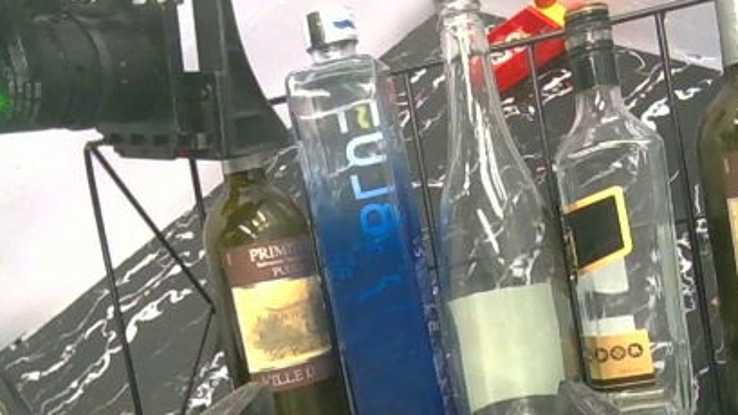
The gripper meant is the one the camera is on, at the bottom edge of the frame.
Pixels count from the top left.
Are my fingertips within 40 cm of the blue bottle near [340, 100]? Yes.
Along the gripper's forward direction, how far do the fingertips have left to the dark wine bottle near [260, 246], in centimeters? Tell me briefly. Something like 25.6 cm.
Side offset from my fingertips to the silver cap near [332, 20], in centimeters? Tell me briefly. For the silver cap near [332, 20]: 5.4 cm to the left.
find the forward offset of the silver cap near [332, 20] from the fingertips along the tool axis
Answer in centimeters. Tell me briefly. Roughly 34.1 cm.
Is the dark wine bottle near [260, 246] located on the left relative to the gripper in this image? Yes.
